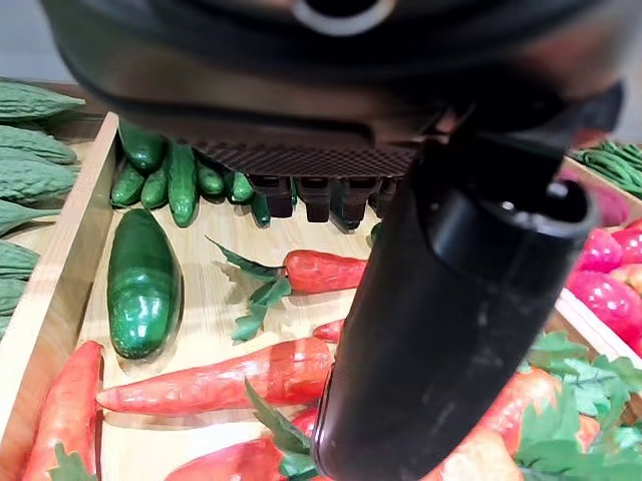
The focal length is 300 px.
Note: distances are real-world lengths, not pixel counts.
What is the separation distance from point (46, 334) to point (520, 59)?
0.270 m

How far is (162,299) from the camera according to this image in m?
0.240

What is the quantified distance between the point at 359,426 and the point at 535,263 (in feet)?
0.187

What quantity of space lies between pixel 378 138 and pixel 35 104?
1.583 feet

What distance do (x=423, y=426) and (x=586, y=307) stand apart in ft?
0.939

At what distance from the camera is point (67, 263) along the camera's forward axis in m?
0.231

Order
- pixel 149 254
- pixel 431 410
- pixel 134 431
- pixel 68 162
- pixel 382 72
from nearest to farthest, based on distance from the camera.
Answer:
pixel 382 72 < pixel 431 410 < pixel 134 431 < pixel 149 254 < pixel 68 162

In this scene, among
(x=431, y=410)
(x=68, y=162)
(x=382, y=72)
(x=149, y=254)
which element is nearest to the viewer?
(x=382, y=72)

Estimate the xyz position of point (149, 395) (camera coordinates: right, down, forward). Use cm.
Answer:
(-11.7, 8.9, 19.0)

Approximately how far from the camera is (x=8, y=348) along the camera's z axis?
176mm

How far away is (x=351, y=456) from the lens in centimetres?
8.5

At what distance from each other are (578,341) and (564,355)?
0.035m

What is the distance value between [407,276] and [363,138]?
0.029 meters

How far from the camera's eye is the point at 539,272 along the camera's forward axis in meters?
0.050

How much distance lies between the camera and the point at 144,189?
0.356m

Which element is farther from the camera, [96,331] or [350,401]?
[96,331]

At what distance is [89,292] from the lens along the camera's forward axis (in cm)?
25.3

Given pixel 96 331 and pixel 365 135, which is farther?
pixel 96 331

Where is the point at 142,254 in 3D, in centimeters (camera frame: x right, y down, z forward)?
(-16.7, 0.1, 26.3)

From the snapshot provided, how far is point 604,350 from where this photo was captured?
0.230 metres

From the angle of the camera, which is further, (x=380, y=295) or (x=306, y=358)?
(x=306, y=358)

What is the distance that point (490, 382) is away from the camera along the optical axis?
0.061 meters

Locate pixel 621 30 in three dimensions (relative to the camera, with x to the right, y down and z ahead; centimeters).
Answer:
(3.9, -3.1, 4.1)
